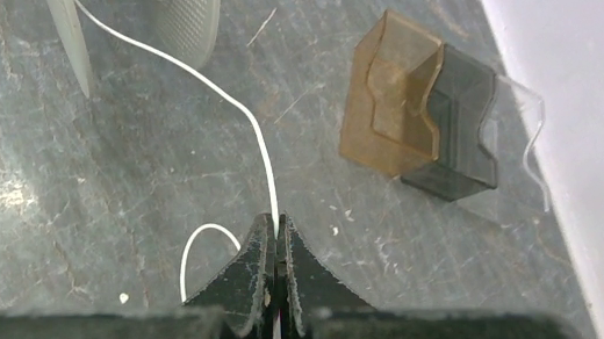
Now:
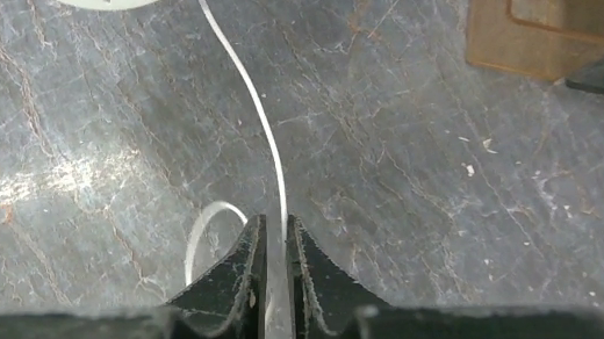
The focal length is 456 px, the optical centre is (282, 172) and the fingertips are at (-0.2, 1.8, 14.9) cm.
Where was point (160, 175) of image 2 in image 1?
[101, 203]
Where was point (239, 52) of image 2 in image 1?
[178, 115]
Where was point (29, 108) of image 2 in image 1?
out of view
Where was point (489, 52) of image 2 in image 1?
[354, 149]
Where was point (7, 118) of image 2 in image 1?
out of view
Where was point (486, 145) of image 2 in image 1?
[347, 214]
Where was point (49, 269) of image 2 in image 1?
out of view
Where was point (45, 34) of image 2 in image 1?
[12, 67]
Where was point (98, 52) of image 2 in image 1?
[58, 92]
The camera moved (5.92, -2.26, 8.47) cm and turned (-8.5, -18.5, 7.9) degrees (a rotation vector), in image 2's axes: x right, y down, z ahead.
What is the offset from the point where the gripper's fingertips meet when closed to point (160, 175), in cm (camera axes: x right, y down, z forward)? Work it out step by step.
Match in image 1: (101, 203)
Lens distortion: small
Corrected for the turn = (101, 203) rotated by (8.5, 18.5, -7.9) degrees = (258, 148)
Parallax in x = 258 - 160 = 98 px
Pixels from centre = 258 - 282 = -24 px
Depth = (focal length * move right - pixels from centre * move ahead) / parallax = (456 * 5.92 - (-24) * 8.47) / 98 = (2699.52 - (-203.28)) / 98 = 2902.8 / 98 = 29.6 cm
Right of the camera = (x - centre x) * depth / focal length = (160 - 282) * 29.6 / 456 = -7.9 cm
Down from the camera = (y - centre y) * depth / focal length = (175 - 172) * 29.6 / 456 = 0.2 cm
From the fingertips = (right, down, depth) - fingertips = (-7.9, 0.2, 29.6) - (-0.2, 1.8, 14.9) = (-7.7, -1.6, 14.7) cm
Would the fingertips close on that exact spot? no
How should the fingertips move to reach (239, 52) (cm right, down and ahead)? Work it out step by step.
Match in image 1: (178, 115)
Lens distortion: small
Corrected for the turn = (178, 115) rotated by (8.5, 18.5, -7.9) degrees = (315, 51)
Parallax in x = 315 - 239 = 76 px
Pixels from centre = 315 - 282 = 33 px
Depth = (focal length * move right - pixels from centre * move ahead) / parallax = (456 * 5.92 - 33 * 8.47) / 76 = (2699.52 - 279.51) / 76 = 2420.01 / 76 = 31.8 cm
Right of the camera = (x - centre x) * depth / focal length = (239 - 282) * 31.8 / 456 = -3.0 cm
Down from the camera = (y - centre y) * depth / focal length = (52 - 172) * 31.8 / 456 = -8.4 cm
From the fingertips = (right, down, depth) - fingertips = (-3.0, -8.4, 31.8) - (-0.2, 1.8, 14.9) = (-2.8, -10.2, 16.9) cm
Would the fingertips close on that exact spot? no
